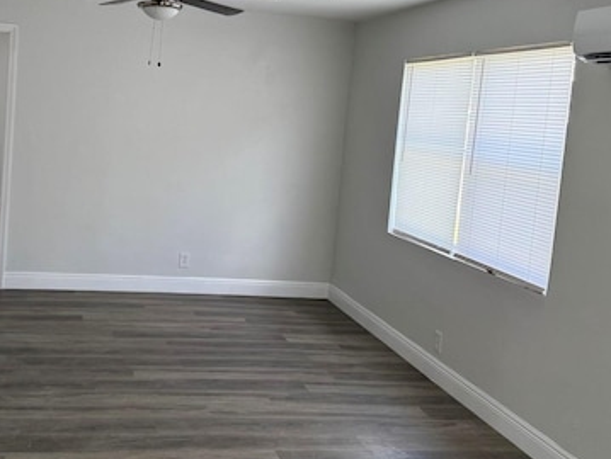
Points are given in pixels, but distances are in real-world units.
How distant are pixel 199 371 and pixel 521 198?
2.08m

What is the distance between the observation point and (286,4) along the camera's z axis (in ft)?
16.5

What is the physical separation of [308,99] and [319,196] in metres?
0.85

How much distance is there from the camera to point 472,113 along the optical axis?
4.15m

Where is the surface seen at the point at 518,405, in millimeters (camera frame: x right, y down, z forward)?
(1063, 886, 3682)

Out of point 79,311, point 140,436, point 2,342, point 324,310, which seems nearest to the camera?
point 140,436

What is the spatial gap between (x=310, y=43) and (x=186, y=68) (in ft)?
3.58

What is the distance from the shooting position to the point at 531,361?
360 cm

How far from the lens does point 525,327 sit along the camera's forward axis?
3654mm

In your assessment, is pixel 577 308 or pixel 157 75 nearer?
pixel 577 308

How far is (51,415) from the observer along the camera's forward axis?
3.27 metres

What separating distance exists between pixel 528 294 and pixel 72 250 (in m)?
3.48

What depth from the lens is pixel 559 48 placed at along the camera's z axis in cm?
345

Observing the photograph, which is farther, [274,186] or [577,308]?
[274,186]

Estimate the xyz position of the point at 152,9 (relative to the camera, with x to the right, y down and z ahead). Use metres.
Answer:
(-0.89, -1.28, 3.75)

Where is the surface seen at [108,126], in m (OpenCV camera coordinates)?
(-1.59, -0.83, 5.23)

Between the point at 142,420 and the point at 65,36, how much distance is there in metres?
3.14

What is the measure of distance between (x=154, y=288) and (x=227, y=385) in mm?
1903

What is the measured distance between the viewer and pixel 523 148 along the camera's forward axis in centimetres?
370

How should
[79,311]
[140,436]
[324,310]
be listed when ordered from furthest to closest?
[324,310]
[79,311]
[140,436]

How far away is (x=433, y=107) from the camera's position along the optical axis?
4.59 meters

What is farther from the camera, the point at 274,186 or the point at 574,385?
the point at 274,186

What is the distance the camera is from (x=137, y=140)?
17.5 feet
